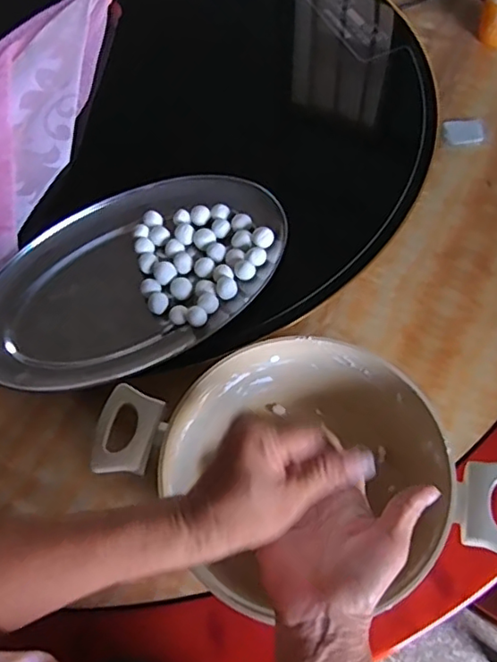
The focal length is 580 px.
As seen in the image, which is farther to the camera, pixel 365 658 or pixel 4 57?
pixel 4 57

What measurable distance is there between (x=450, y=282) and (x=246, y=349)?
0.855ft

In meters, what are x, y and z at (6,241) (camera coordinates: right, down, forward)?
(-0.254, -0.094, 0.610)

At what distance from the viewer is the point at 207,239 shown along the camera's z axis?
59.8 centimetres

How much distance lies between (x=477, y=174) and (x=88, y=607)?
2.019 ft

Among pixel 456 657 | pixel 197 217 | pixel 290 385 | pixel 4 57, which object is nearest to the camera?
pixel 290 385

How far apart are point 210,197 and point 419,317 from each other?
0.255 meters

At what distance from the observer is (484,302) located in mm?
610

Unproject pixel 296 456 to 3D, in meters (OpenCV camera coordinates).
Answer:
(0.028, 0.073, 0.337)

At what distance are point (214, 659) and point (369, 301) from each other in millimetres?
374

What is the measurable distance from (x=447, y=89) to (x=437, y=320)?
13.92 inches

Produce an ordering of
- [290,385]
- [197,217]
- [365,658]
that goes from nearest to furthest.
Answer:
[365,658] < [290,385] < [197,217]

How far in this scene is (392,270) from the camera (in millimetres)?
635

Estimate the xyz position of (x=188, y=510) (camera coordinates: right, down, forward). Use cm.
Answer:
(-3.6, 10.7, 34.2)

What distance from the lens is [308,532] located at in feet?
1.222

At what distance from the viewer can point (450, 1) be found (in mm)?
846

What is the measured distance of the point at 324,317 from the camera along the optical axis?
61.2cm

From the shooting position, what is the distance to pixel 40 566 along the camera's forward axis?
12.62 inches

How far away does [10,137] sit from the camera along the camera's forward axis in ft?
2.160

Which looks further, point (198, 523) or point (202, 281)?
point (202, 281)

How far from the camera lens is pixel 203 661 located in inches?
18.36

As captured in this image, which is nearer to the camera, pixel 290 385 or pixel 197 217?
pixel 290 385

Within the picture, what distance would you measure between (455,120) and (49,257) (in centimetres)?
51.8
